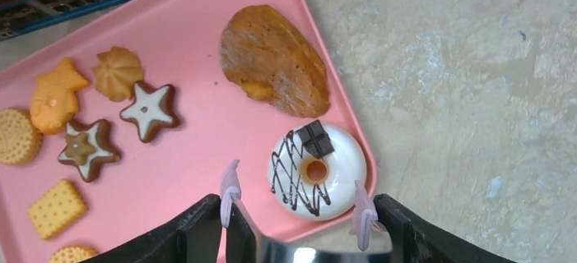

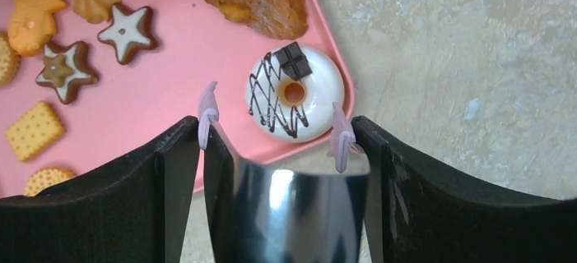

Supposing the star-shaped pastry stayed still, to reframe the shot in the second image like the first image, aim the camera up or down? up
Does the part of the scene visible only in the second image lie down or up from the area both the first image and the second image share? down
